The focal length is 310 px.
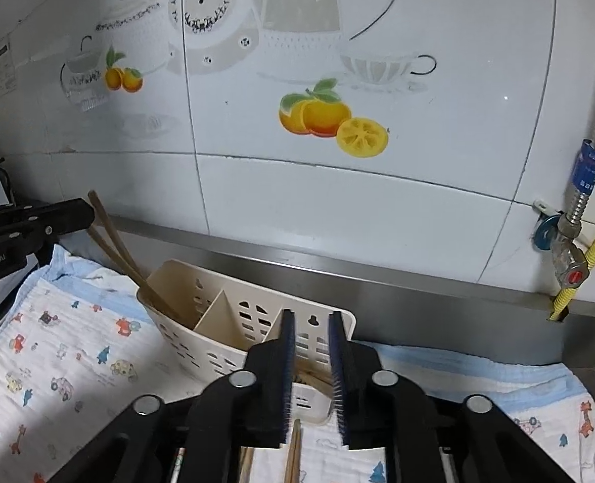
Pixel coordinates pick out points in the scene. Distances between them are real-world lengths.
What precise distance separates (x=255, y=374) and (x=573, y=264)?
268 millimetres

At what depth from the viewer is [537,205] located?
0.234m

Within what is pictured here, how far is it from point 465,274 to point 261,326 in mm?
230

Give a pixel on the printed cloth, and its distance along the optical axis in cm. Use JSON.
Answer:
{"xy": [71, 353], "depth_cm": 34.7}

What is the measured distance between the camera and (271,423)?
0.221ft

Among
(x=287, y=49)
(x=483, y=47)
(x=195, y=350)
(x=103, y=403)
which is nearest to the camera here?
(x=483, y=47)

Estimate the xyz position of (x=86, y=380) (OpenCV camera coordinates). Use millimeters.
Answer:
(-289, 187, 320)

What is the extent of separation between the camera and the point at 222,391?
2.89 inches

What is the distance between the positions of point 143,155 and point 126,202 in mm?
96

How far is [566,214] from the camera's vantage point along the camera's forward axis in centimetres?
20.8

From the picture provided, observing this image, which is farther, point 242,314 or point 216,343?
point 242,314

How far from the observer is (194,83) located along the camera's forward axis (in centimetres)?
26.9

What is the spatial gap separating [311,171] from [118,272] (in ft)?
1.193

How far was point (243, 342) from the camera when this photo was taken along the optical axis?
13.40 inches

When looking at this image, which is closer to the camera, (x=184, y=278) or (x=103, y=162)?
(x=184, y=278)

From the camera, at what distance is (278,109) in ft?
0.874

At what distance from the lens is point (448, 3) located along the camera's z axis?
0.167 metres

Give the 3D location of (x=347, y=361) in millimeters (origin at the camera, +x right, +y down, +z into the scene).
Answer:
(15, 38, 91)
